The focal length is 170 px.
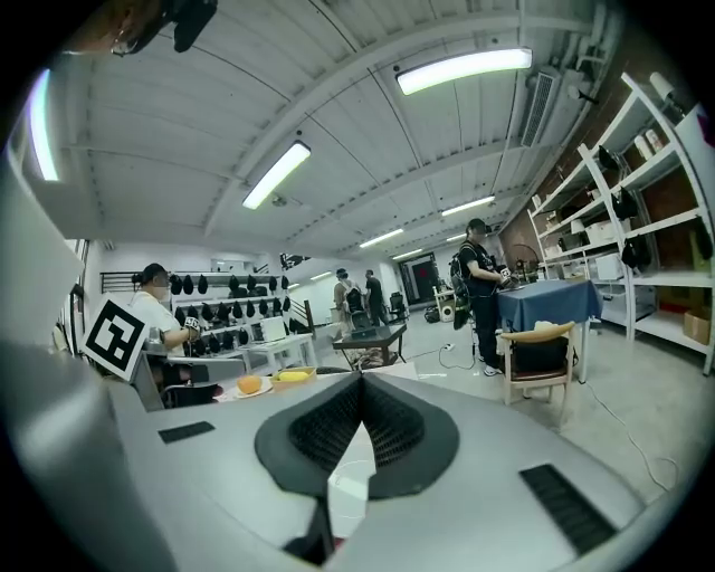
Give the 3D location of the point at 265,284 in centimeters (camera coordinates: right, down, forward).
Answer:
(-186.9, -8.6, 297.8)

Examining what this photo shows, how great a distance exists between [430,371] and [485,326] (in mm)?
887

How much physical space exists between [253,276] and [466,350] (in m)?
3.598

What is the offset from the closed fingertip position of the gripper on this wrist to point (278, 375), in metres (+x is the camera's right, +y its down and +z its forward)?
(-0.318, 0.285, 0.466)

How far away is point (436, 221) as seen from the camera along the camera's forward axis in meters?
4.356

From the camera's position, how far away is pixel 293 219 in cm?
318.2

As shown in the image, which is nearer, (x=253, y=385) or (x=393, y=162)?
(x=253, y=385)

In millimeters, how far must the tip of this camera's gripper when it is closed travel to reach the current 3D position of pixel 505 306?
1602

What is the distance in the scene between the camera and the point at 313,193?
8.498 ft

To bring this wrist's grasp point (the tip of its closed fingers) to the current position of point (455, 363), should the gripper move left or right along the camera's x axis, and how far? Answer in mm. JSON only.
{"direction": "right", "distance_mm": 1176}

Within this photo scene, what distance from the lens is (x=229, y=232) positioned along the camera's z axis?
2.804m

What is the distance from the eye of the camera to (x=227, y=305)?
218.4cm

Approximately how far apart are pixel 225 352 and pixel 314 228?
2912mm

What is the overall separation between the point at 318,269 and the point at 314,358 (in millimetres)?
3570

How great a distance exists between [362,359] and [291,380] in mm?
1333

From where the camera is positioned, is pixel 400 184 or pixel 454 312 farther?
pixel 454 312

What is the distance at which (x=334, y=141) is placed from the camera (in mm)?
1669

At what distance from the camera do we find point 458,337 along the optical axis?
275.1cm

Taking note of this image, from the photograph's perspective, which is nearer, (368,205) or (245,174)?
(245,174)

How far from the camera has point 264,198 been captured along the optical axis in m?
1.839

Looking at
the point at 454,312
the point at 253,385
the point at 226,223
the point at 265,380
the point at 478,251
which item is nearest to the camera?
the point at 253,385

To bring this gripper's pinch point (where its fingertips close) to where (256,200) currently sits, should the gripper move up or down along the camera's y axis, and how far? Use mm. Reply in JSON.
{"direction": "up", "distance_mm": 1201}

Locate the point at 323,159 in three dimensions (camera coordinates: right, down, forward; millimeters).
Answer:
(-529, -1752, 1918)

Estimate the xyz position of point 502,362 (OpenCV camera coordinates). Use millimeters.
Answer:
(858, 454, 812)

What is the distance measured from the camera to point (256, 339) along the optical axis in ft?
5.963

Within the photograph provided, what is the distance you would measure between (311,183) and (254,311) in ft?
7.437

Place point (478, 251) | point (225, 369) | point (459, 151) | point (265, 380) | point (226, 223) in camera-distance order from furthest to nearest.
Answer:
point (226, 223)
point (459, 151)
point (478, 251)
point (265, 380)
point (225, 369)
